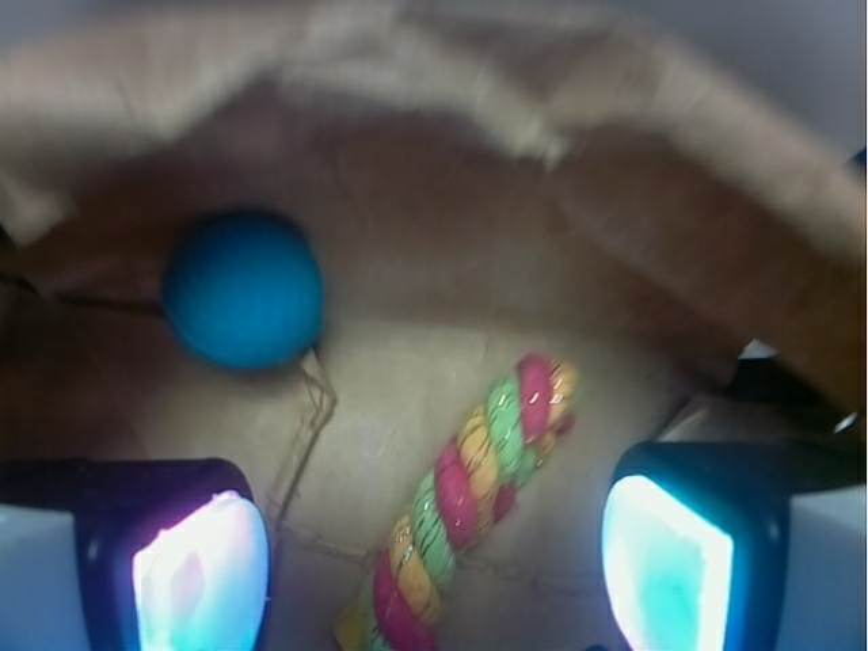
Along the viewing direction, how far away is the blue ball at (242, 284)? ~10.8 cm.
How far should the jaws open to grab the blue ball at (242, 284)? ~4.0 cm.
